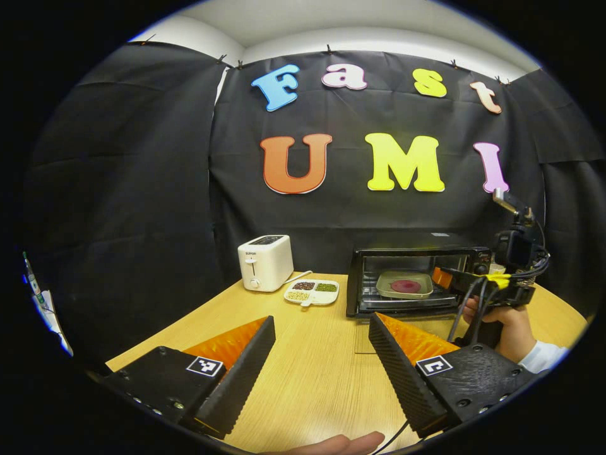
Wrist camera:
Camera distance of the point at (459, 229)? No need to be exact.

Approximately 65 centimetres.

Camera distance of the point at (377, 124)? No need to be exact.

Approximately 71 centimetres.

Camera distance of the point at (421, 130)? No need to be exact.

Approximately 67 centimetres.

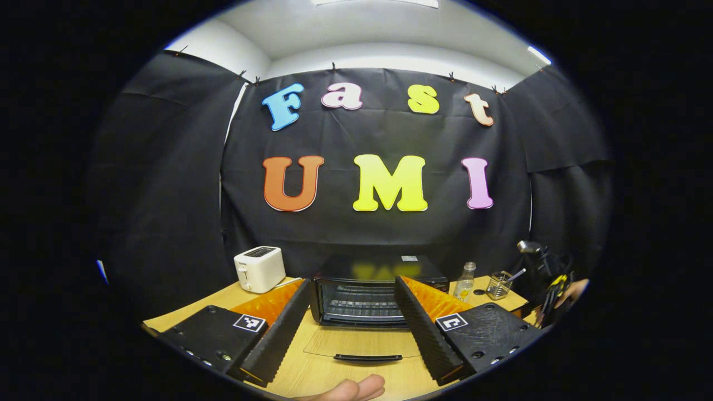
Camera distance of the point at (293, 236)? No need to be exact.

Approximately 75 centimetres.

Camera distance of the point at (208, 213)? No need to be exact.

Approximately 62 centimetres.

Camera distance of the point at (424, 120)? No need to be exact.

Approximately 76 centimetres.

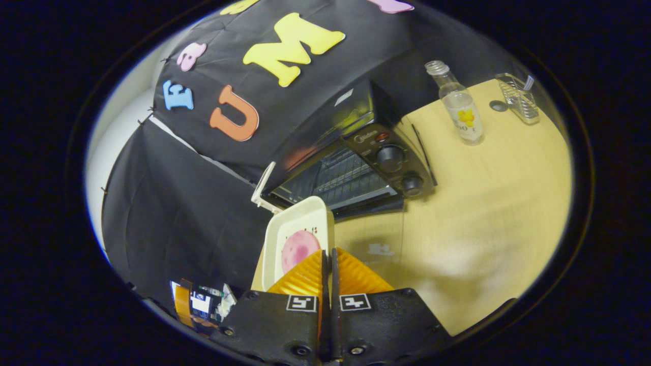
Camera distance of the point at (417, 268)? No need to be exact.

Approximately 20 centimetres.

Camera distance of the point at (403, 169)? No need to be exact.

Approximately 22 centimetres.

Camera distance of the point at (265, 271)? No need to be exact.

Approximately 20 centimetres.

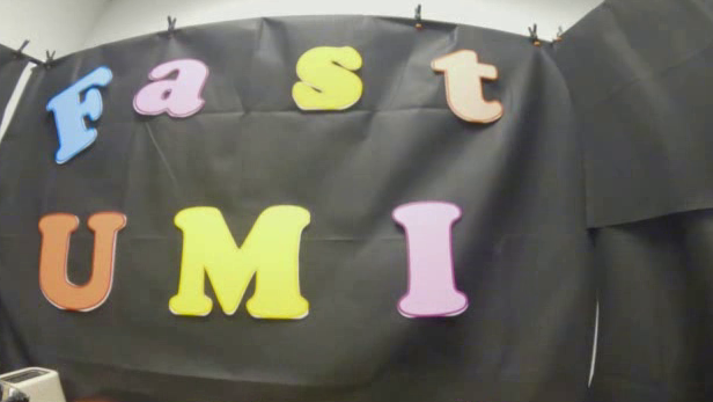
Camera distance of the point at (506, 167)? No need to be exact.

Approximately 88 centimetres.

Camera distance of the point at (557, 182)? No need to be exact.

Approximately 87 centimetres.

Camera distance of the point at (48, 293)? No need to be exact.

Approximately 74 centimetres.

